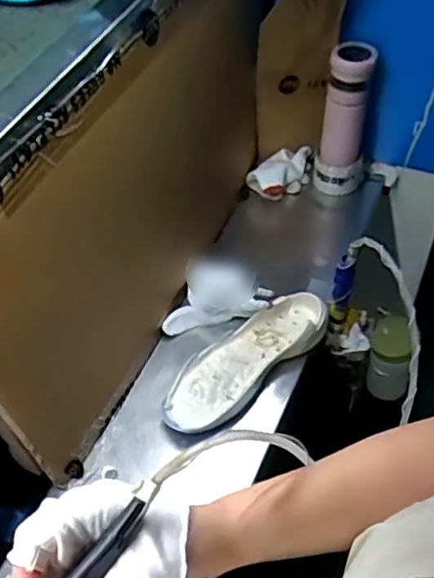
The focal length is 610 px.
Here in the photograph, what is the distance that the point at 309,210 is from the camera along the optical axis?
1154mm

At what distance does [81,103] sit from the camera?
0.617 metres

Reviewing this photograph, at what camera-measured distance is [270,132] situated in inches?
49.17

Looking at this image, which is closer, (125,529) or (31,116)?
(125,529)

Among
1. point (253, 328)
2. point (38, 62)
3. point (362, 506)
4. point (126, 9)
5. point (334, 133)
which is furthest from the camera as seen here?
point (334, 133)

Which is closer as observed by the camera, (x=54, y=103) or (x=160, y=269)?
(x=54, y=103)

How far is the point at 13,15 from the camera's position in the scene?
69.3cm

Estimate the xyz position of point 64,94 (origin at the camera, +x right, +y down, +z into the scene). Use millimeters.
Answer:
(-139, -174, 594)

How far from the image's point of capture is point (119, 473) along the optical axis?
2.554ft

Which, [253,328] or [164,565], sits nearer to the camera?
[164,565]

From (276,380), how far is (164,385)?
6.39 inches

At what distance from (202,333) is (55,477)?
0.298m

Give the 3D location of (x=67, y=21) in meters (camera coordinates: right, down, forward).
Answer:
(-0.154, -0.270, 0.679)

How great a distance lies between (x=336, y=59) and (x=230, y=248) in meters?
0.359

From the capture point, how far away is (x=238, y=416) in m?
0.805

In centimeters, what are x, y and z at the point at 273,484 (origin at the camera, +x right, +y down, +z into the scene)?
(3.5, 12.1, 36.4)

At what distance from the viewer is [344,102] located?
1026 mm

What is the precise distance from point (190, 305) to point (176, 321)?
3.1 cm

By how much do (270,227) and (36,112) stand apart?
2.126 feet

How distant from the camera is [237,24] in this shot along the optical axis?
33.55 inches

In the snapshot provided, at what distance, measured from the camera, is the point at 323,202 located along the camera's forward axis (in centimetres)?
114.9

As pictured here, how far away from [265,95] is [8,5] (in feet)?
1.759

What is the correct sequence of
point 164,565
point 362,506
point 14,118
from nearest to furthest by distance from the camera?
point 164,565
point 362,506
point 14,118
